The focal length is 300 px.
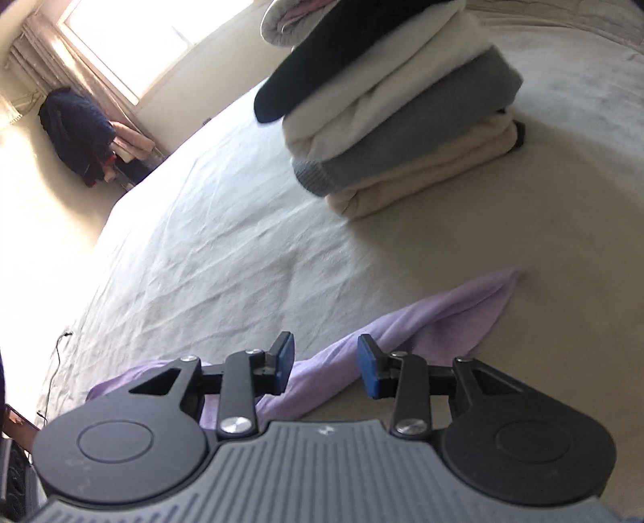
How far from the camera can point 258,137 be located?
1.982ft

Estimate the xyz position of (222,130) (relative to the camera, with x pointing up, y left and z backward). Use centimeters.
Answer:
(46.6, 34.4, -90.0)

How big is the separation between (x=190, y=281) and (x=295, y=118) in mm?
298

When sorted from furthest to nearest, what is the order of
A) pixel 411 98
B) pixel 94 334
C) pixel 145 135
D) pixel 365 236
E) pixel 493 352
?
pixel 145 135, pixel 94 334, pixel 365 236, pixel 411 98, pixel 493 352

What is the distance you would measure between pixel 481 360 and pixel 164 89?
2659mm

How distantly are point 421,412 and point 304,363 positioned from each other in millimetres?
145

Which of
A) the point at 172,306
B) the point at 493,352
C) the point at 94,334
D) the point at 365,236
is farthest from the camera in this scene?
the point at 94,334

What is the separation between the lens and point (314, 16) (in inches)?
23.20

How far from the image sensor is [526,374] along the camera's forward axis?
128mm

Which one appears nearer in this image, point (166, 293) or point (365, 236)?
point (365, 236)

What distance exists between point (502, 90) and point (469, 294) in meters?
0.15

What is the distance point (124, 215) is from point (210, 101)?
1.37m

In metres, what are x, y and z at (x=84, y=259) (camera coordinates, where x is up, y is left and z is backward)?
(0.065, 1.818, -1.745)

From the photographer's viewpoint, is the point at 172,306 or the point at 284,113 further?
the point at 172,306

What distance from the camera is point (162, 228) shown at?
2.106 ft

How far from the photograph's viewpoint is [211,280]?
0.36m

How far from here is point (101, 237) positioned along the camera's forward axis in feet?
4.39

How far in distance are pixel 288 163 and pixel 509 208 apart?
1.075 feet

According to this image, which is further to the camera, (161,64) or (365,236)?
(161,64)

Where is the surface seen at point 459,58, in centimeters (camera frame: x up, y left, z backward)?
(14.0, -9.1, -14.9)

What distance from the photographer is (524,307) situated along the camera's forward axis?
149mm

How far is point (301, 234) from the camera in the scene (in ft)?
1.02

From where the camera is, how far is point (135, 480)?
0.110 feet
